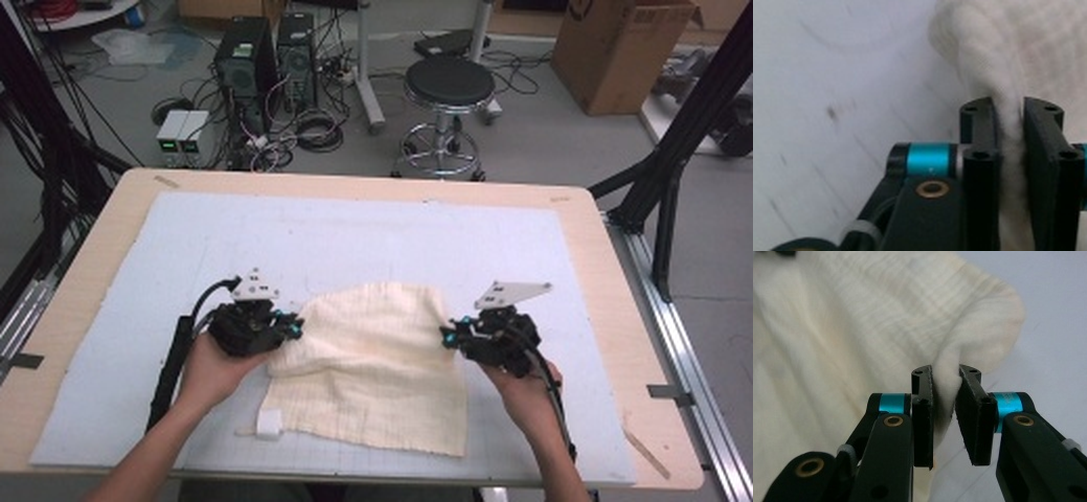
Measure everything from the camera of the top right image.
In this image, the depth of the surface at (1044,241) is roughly 81 mm.
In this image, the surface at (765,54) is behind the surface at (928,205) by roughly 117 mm.
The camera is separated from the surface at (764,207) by 151 mm.
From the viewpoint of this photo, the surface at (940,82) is 173 mm away.
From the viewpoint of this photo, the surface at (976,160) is 78 mm away.
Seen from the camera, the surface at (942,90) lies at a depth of 171 mm.
